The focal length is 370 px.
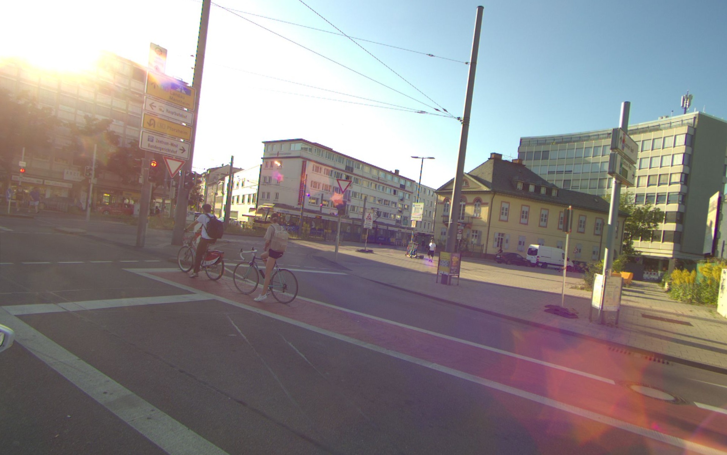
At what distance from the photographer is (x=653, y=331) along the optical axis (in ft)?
32.0

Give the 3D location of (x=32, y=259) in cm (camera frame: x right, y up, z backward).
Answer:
(-775, -48, -870)

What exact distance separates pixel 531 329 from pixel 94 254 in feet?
38.7

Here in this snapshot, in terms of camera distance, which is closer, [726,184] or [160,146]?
[160,146]

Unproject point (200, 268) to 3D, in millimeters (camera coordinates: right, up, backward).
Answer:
(-4015, -713, -9081)

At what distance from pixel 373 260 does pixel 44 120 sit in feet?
135

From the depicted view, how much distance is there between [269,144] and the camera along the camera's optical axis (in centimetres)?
7029

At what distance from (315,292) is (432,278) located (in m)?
8.56

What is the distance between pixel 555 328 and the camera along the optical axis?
886 centimetres

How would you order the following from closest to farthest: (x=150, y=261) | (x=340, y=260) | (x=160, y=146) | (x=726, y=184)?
(x=150, y=261) → (x=160, y=146) → (x=340, y=260) → (x=726, y=184)

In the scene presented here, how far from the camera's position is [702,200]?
2556 inches

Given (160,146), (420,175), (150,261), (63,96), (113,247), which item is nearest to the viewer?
(150,261)

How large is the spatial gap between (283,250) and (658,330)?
10064mm

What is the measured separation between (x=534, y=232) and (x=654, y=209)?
2302 centimetres

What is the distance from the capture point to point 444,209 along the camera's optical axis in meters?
56.9

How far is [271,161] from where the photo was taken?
6961 cm

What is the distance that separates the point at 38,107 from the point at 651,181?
92.8 m

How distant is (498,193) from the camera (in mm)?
50425

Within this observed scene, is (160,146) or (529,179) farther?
(529,179)

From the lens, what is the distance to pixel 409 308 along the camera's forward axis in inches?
356

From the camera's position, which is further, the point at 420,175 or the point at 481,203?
the point at 481,203

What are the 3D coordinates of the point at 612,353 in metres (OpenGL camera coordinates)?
(4.92, -2.20, -7.42)

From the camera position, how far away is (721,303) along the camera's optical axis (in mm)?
14971
